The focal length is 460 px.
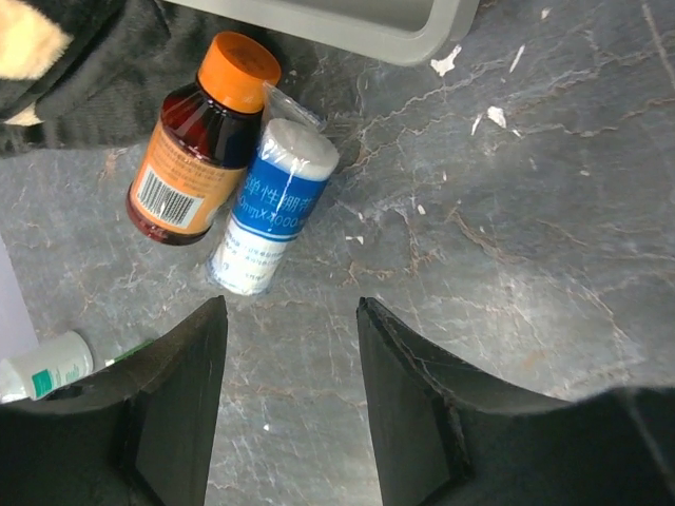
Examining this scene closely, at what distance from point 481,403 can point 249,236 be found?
0.137 meters

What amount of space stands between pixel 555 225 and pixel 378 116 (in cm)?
7.3

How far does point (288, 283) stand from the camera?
0.754 feet

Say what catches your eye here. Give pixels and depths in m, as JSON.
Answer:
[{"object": "small white bottle", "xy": [46, 369], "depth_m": 0.378}]

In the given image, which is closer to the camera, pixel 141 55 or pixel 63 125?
pixel 141 55

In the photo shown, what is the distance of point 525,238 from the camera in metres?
0.159

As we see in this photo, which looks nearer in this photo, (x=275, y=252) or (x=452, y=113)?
(x=452, y=113)

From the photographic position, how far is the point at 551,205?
15.2cm

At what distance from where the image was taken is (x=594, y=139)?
139mm

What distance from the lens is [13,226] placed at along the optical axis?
0.430m

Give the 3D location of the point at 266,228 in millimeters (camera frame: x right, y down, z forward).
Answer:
(-29, -10, 185)

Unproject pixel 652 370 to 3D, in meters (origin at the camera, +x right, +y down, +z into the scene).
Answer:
(0.098, 0.037, 0.150)

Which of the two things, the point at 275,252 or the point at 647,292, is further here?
the point at 275,252

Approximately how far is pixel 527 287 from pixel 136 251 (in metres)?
0.250

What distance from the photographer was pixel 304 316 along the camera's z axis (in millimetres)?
231

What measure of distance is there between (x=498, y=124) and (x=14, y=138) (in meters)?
0.375

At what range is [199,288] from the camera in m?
0.275

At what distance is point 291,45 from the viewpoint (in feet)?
0.609
